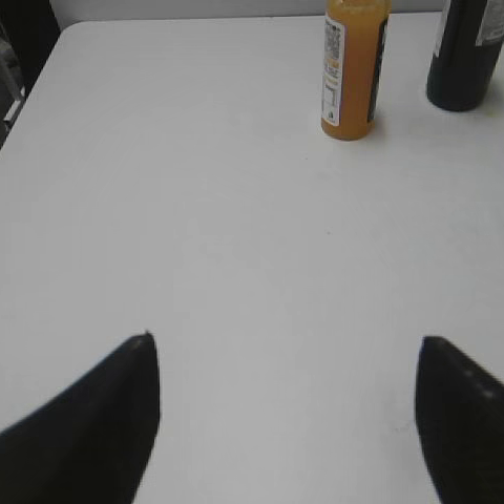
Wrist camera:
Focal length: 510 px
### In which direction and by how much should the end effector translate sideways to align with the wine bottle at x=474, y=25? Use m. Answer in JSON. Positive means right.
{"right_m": 0.168}

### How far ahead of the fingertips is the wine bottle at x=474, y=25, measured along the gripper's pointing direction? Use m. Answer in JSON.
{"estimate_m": 0.388}

